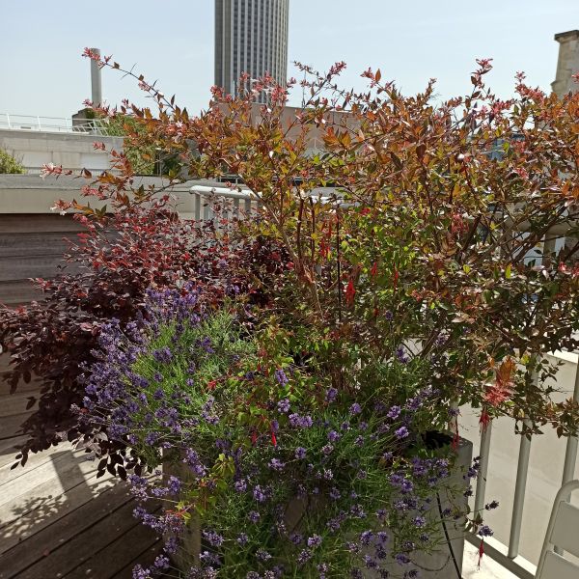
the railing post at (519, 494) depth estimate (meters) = 2.85
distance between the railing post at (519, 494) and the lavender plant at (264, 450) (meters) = 0.96
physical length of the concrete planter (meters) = 0.82
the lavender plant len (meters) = 1.14
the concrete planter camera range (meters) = 2.54
